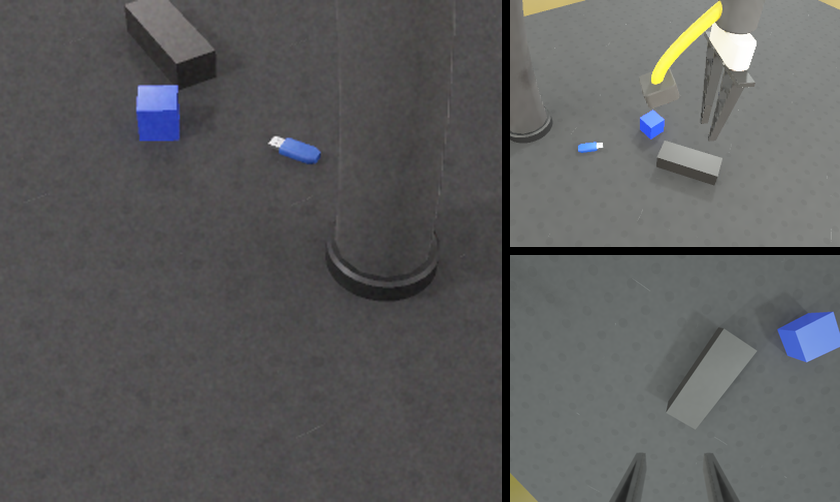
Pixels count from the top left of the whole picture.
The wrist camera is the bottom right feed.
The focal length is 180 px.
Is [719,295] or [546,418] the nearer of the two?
[719,295]

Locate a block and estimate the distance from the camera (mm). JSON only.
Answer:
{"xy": [709, 378], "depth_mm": 195}

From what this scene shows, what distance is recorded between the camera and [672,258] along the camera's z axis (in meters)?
0.188

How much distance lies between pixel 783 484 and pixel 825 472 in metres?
0.061

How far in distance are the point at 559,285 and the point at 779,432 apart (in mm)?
334

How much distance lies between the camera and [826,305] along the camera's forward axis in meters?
0.195

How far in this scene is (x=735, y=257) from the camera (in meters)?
0.185

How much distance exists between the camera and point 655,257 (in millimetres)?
189

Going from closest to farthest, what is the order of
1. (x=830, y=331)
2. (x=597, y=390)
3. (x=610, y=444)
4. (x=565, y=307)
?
(x=830, y=331), (x=565, y=307), (x=597, y=390), (x=610, y=444)

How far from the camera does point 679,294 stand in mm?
199

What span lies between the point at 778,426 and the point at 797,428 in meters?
0.027

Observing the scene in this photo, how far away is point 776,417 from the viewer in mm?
240

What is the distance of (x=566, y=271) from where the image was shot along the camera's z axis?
19.8 centimetres

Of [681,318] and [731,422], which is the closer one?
[681,318]

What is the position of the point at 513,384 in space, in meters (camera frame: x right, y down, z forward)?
(-0.223, 0.009, 0.245)

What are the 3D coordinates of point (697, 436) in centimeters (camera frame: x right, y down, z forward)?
(3.3, 8.4, 25.6)

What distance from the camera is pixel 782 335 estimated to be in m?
0.200
